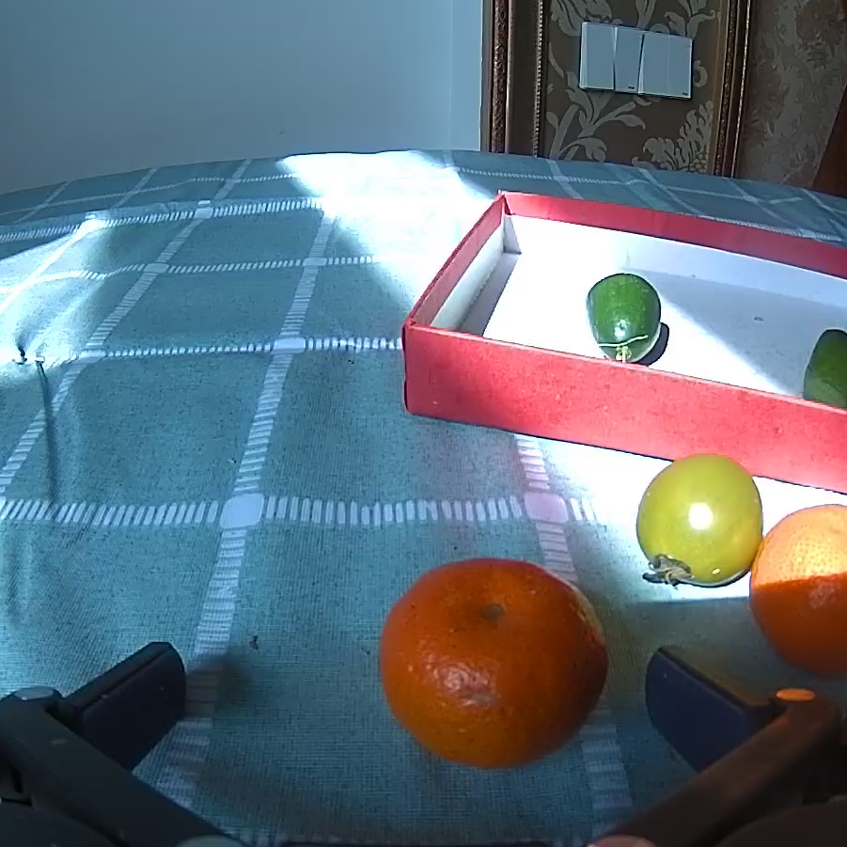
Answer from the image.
Measure the width of the dark orange mandarin at pixel (490,653) from the image.
(A) 4.5 cm
(B) 2.2 cm
(C) 1.1 cm
(D) 9.2 cm
(A)
Which is at less depth: the green tomato at pixel (698,526) or the dark orange mandarin at pixel (490,653)?
(A) the dark orange mandarin
(B) the green tomato
(A)
How far into the scene is the dark green fruit at pixel (620,302), counting from the camera?
(A) 49.3 cm
(B) 93.3 cm
(C) 26.0 cm
(C)
